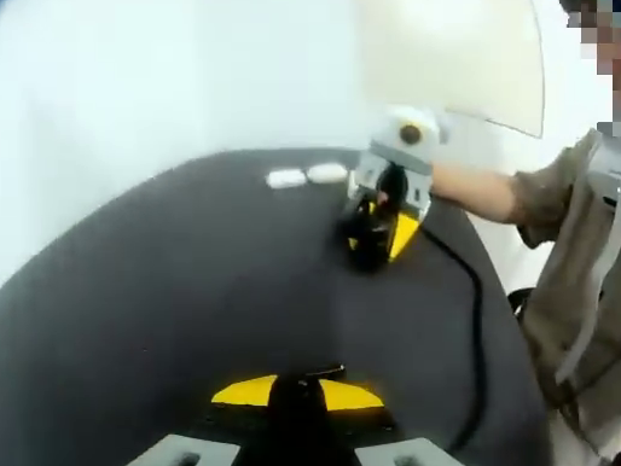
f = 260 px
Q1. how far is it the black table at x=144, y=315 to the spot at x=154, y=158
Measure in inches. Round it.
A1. 23

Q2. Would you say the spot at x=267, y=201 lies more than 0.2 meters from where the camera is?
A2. Yes.

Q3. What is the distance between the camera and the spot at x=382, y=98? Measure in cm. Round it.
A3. 62

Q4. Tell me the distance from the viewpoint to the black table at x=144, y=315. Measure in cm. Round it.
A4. 16

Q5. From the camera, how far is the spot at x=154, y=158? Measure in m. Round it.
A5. 0.59

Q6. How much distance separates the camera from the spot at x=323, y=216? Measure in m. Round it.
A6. 0.30

